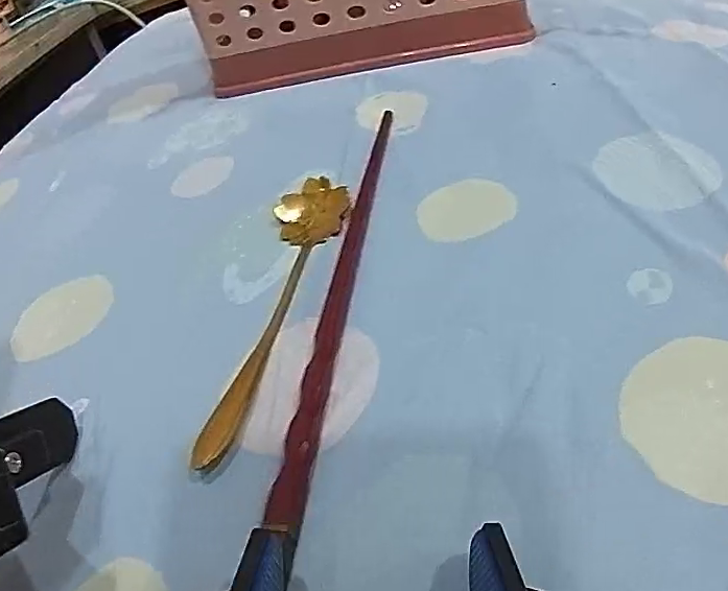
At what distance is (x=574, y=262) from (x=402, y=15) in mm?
200

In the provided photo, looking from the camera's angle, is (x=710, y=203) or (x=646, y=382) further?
(x=710, y=203)

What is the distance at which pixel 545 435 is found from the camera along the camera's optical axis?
0.466ft

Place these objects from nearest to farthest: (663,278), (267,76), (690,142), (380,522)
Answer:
(380,522) → (663,278) → (690,142) → (267,76)

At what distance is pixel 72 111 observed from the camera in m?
0.426

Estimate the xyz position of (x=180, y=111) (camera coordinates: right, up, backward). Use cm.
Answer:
(-10.5, 10.8, -35.4)

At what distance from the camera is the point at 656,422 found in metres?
0.136

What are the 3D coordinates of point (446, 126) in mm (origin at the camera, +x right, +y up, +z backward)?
(34, 70, -261)

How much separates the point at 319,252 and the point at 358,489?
96 millimetres

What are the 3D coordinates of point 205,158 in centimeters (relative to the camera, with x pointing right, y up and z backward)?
(-7.5, 6.6, -29.7)

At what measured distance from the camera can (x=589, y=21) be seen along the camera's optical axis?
1.090 feet

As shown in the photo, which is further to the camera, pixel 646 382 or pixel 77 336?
pixel 77 336

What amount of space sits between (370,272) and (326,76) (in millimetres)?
176

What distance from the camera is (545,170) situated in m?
0.221

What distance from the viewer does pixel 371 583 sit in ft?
0.410

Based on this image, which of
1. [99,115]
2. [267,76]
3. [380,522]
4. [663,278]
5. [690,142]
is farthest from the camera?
[99,115]

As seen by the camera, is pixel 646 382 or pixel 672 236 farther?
pixel 672 236

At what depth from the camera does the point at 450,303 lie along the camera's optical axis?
0.597 ft

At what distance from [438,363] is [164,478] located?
0.256ft

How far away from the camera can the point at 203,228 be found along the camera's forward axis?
9.82 inches

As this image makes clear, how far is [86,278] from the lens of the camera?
247 millimetres

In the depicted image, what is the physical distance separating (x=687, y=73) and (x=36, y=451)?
11.58 inches

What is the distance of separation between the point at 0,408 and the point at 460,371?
0.519 feet
